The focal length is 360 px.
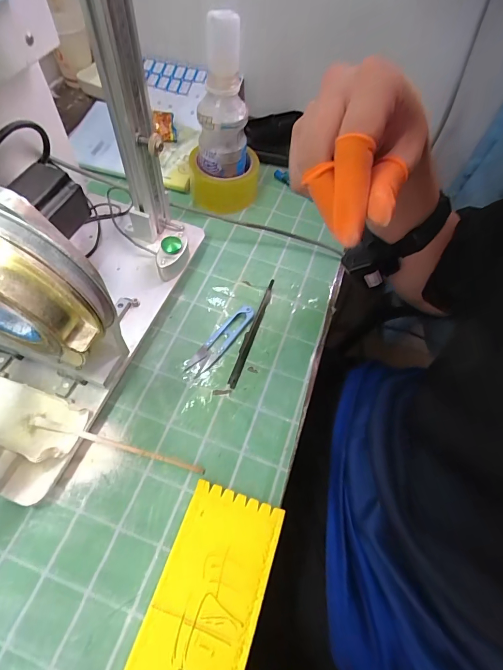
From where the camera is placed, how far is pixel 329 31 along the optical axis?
0.516m

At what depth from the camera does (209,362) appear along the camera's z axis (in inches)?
15.25

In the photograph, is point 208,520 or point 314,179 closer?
point 314,179

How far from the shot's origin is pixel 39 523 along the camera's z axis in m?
0.305

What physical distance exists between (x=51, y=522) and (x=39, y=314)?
20.1 cm

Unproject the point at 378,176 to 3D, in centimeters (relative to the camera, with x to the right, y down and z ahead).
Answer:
(7.2, -9.0, 20.1)

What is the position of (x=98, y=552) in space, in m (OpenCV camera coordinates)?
(-0.127, 0.181, 0.297)

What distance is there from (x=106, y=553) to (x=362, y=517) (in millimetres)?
243

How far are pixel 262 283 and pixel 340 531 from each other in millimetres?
298

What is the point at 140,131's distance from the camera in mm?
337

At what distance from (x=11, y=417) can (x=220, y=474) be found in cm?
19.9

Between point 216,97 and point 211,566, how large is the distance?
0.477 meters

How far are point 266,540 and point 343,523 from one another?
0.412 feet

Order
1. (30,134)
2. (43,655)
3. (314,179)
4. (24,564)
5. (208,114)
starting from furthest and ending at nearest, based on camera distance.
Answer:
1. (208,114)
2. (30,134)
3. (24,564)
4. (43,655)
5. (314,179)

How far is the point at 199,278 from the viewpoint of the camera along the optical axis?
44.9 centimetres

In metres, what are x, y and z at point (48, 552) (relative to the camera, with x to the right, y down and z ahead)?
(-0.168, 0.180, 0.295)

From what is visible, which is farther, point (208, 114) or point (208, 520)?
point (208, 114)

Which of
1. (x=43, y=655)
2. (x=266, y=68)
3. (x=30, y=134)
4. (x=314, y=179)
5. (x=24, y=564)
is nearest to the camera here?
(x=314, y=179)

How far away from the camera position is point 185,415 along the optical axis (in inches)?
14.18

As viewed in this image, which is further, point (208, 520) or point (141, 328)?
point (141, 328)

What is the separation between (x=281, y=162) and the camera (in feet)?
1.872

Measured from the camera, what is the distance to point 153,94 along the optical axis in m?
0.573

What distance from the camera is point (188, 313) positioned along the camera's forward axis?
1.382 ft
